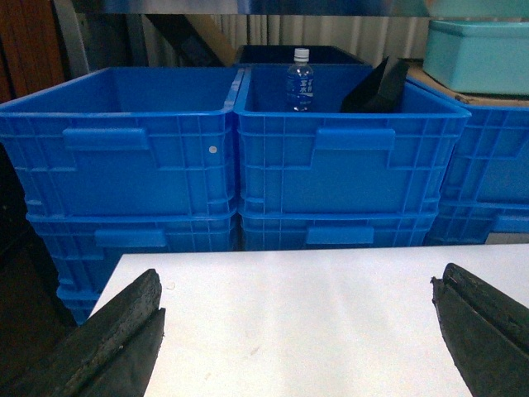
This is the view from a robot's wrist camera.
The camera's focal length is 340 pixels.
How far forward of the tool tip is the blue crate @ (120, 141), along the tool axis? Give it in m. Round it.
0.33 meters
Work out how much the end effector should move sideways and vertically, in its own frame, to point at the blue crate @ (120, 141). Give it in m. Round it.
0.20 meters left, 0.07 meters down
